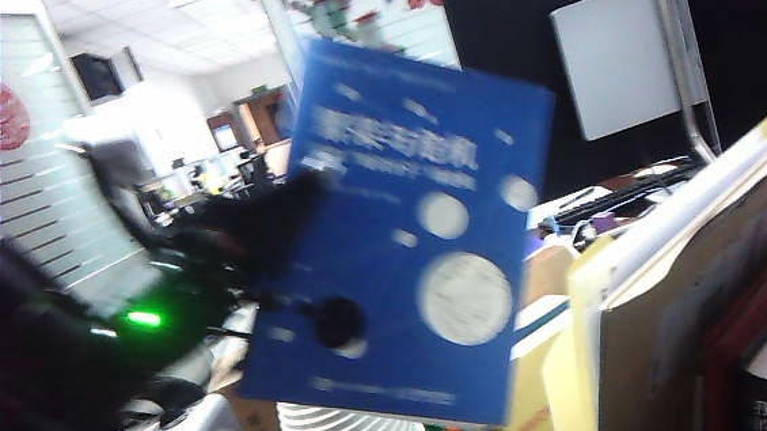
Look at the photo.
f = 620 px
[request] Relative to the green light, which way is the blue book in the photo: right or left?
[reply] Right
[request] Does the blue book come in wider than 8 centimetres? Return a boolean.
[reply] True
